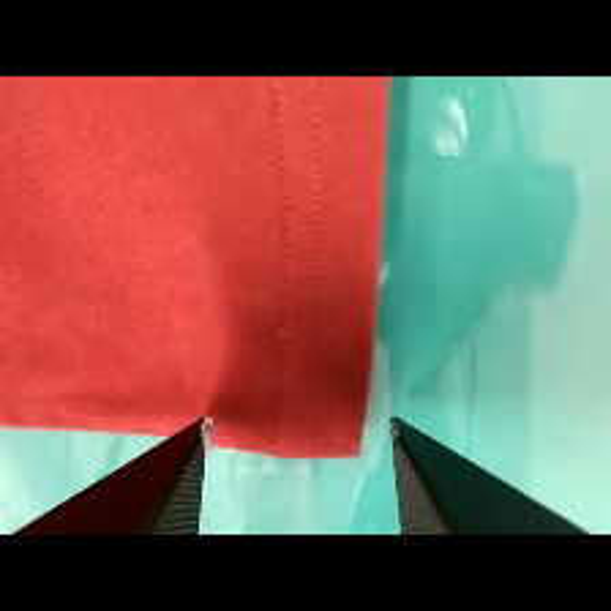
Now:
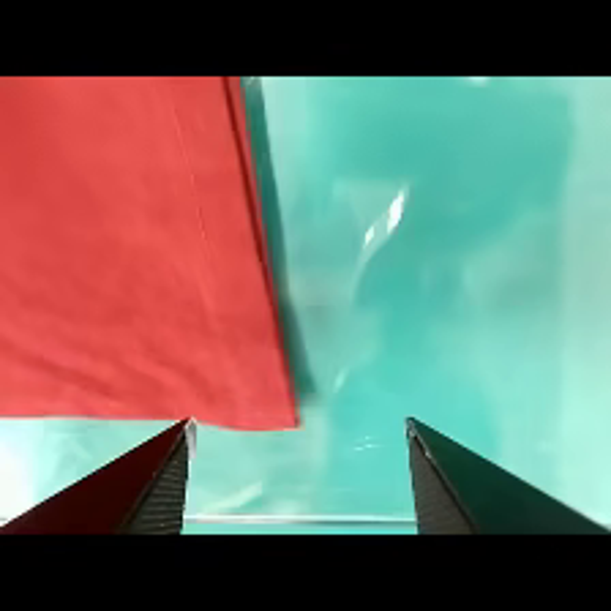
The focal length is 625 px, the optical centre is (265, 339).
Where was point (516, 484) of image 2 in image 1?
on the gripper
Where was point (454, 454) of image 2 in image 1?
on the gripper
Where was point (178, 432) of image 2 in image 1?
on the gripper
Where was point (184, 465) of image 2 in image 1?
on the gripper
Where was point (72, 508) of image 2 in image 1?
on the gripper
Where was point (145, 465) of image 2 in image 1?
on the gripper
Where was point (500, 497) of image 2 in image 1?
on the gripper
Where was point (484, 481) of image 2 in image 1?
on the gripper
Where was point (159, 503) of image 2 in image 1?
on the gripper
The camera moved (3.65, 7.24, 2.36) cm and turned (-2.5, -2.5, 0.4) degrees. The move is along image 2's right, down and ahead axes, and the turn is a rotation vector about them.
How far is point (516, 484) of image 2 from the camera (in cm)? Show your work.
In image 1: it moves with the camera, so can't triangulate
Depth ≈ 12.5 cm
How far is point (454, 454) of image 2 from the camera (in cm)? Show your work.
In image 1: it moves with the camera, so can't triangulate
Depth ≈ 14.3 cm
